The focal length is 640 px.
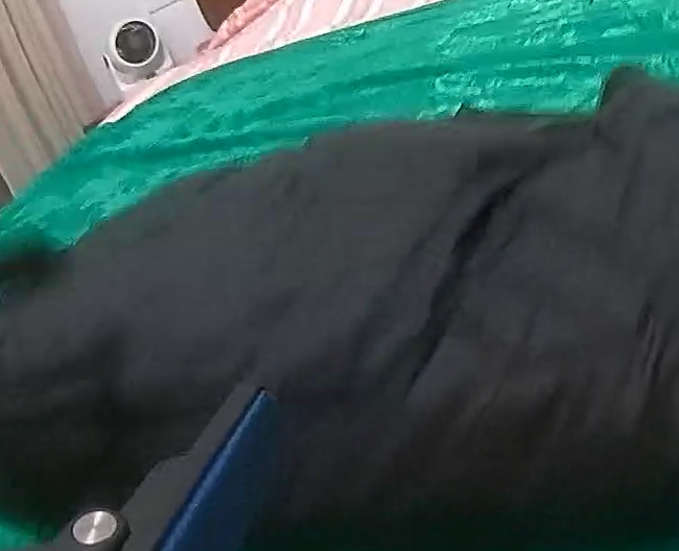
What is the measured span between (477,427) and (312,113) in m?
0.711

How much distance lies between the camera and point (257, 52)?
138.6cm

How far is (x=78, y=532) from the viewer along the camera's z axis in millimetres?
79

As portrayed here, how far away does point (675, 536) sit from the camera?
183mm

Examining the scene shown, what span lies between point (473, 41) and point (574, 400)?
765mm

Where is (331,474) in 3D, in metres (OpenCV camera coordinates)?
(-0.004, 0.058, 0.182)

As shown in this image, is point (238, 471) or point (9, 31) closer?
point (238, 471)

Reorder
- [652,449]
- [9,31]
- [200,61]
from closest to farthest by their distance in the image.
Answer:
1. [652,449]
2. [200,61]
3. [9,31]

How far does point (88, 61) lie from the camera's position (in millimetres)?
2361

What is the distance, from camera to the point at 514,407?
15.7cm

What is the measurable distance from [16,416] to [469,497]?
0.168m

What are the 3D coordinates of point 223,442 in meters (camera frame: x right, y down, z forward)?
(-0.020, 0.027, 0.101)

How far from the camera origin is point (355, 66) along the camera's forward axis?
94.3 cm

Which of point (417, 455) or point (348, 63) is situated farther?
point (348, 63)

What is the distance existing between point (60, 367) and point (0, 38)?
2304 mm

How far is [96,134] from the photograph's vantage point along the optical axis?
1.433 metres

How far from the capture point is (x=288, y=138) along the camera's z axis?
0.771m

